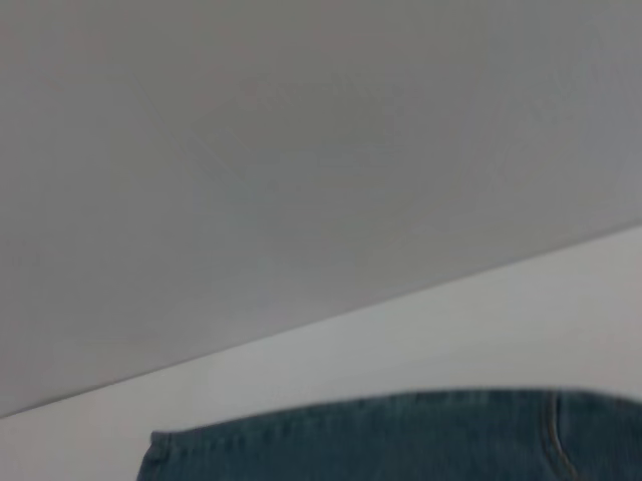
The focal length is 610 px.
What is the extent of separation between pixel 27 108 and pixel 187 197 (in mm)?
115

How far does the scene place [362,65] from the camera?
1.096 feet

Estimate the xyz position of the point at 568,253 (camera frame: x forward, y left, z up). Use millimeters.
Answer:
(443, -174, -9)

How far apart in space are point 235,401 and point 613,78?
1.360ft

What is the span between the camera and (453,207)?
0.42 meters

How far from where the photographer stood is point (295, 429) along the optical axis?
485mm

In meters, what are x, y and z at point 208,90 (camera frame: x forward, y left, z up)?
(0.358, 0.070, 0.088)

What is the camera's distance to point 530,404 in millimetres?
376

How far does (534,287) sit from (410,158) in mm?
143

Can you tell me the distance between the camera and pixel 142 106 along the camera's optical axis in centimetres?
37.4

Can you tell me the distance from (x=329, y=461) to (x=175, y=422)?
0.22 m

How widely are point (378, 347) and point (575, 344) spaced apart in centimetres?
15.8

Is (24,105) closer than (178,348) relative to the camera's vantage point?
Yes

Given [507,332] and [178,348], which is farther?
[178,348]

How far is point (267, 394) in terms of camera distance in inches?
21.62

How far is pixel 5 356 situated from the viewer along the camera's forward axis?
2.210ft

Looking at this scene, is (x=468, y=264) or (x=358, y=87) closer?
(x=358, y=87)

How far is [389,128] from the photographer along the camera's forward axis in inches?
14.42

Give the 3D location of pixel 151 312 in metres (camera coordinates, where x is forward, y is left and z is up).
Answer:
(0.573, 0.165, -0.067)

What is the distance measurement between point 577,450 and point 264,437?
0.827ft

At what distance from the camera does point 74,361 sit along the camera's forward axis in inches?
26.40
